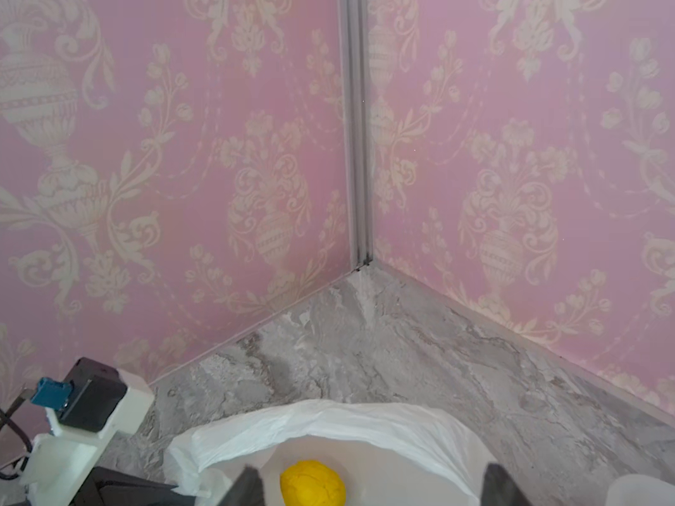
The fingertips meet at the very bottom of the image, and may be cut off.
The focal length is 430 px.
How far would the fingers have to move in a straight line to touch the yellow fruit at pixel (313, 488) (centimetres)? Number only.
39.3
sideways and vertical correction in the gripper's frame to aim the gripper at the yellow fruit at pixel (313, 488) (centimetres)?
left: 5.4, down: 31.8
